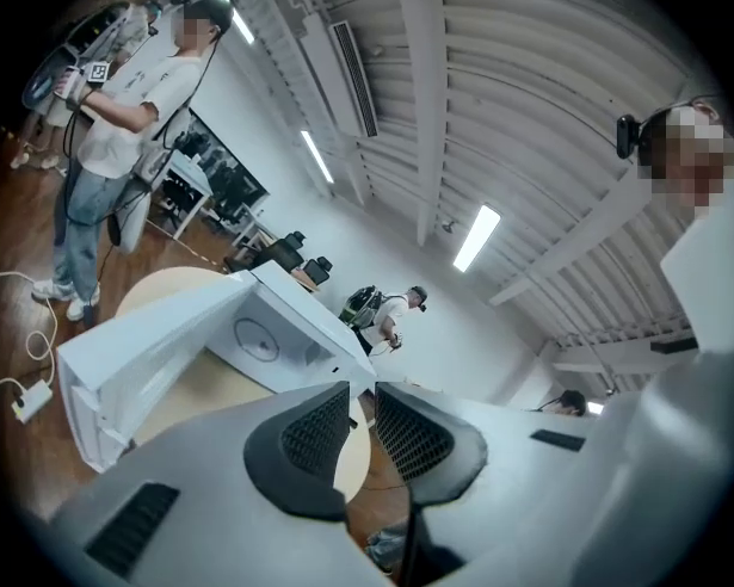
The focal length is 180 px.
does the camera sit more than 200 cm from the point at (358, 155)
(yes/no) yes
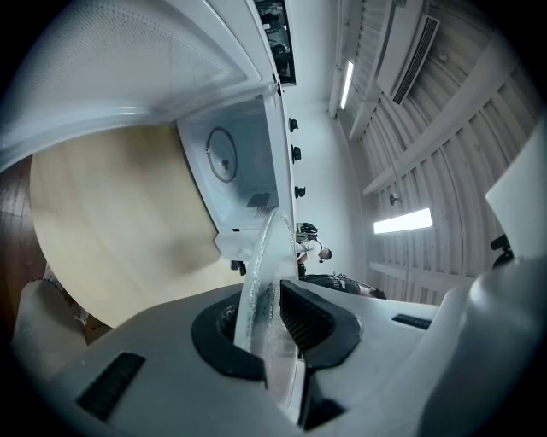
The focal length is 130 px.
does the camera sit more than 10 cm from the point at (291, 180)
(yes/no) yes
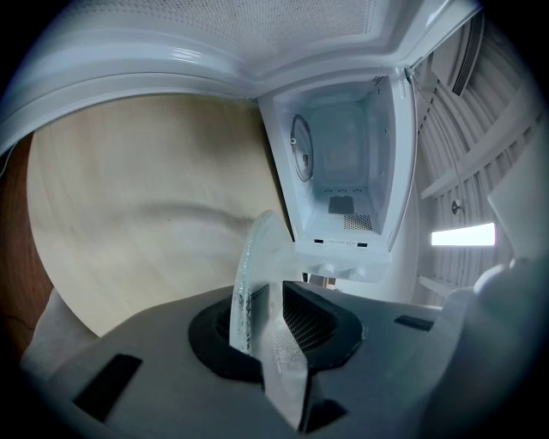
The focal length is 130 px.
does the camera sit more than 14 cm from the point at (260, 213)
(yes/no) yes
